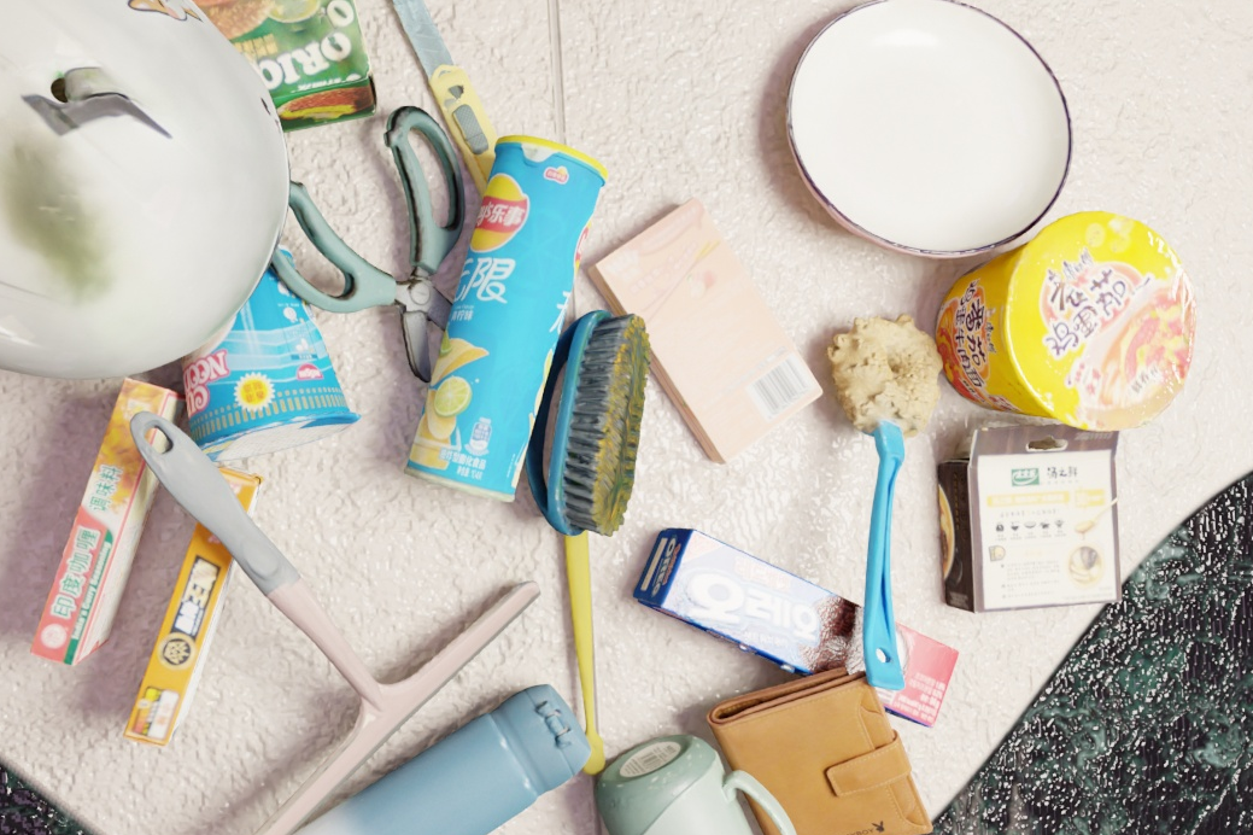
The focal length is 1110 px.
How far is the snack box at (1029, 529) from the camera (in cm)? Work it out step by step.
Opposite edges: (1027, 425), (1027, 609)
Physical size across the line of sight ≈ 12.6 cm
Size in pixels = 609 - 425 = 184 px
Depth = focal length × physical size / size in pixels = 1110 × 12.6 / 184 = 76.0 cm
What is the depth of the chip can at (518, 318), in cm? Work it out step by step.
Opposite edges: (557, 142), (458, 490)
Physical size across the line of sight ≈ 21.9 cm
Size in pixels = √((557 - 458)² + (490 - 142)²) = 362 px
Depth = focal length × physical size / size in pixels = 1110 × 21.9 / 362 = 67.2 cm
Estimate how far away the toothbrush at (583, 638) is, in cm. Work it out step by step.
Opposite edges: (575, 535), (594, 775)
Physical size across the line of sight ≈ 15.6 cm
Size in pixels = √((594 - 575)² + (775 - 535)²) = 241 px
Depth = focal length × physical size / size in pixels = 1110 × 15.6 / 241 = 71.9 cm
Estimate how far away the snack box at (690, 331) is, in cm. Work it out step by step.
Opposite edges: (641, 231), (771, 430)
Physical size across the line of sight ≈ 15.7 cm
Size in pixels = √((771 - 641)² + (430 - 231)²) = 238 px
Depth = focal length × physical size / size in pixels = 1110 × 15.7 / 238 = 73.2 cm
